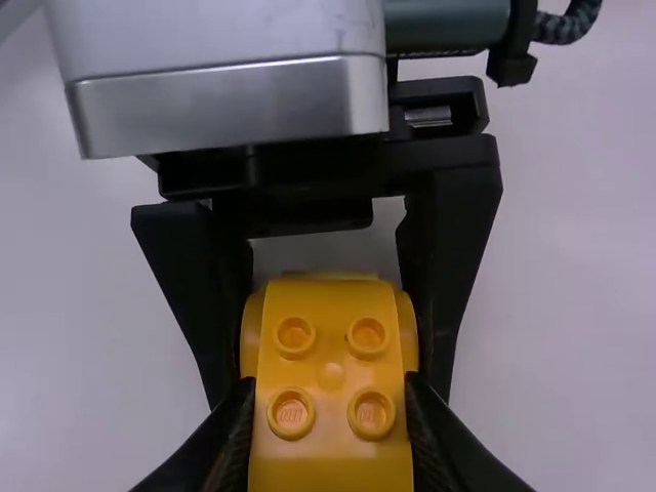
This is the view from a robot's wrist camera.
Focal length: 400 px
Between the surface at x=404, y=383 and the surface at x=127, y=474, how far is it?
10.2 centimeters.
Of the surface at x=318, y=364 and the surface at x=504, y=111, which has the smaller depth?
The surface at x=318, y=364.
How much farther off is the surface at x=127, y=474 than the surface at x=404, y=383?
4.2 centimeters.
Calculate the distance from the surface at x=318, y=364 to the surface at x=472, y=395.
8.0 centimeters.
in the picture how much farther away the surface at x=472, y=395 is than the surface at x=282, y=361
5.3 centimeters.
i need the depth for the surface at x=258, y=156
10.5 centimeters.
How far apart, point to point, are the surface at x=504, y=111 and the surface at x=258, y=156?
19.1 centimeters.
